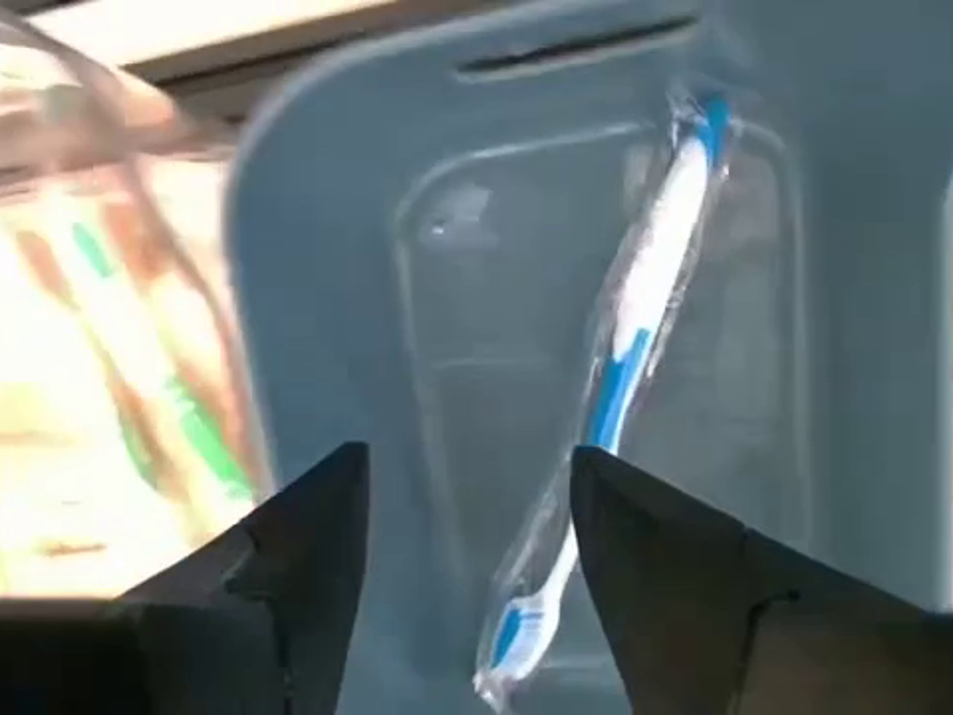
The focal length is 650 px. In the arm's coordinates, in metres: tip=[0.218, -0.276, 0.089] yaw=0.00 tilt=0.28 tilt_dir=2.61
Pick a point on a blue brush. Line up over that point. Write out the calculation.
Blue brush: at (620, 388)
Spot straight below the gripper: (519, 353)
Error right in the image ≈ 0.031 m
Error up in the image ≈ -0.008 m
Image right, in the arm's axes = (cos(yaw), sin(yaw)) = (cos(0.00), sin(0.00)) = (1.000, 0.000)
Image up, in the arm's axes = (-sin(yaw), cos(yaw)) = (0.000, 1.000)
Move = error right × image right + error up × image up = 0.031 × (1.000, 0.000) + (-0.008) × (0.000, 1.000) = (0.031, -0.008) m
New position = tip + move = (0.218, -0.276) + (0.031, -0.008) = (0.249, -0.284) m
Distance to move = √(0.031² + (-0.008)²) = 0.032 m
Already lined up (within 0.02 m)? 0.032 ≥ 0.02, so no
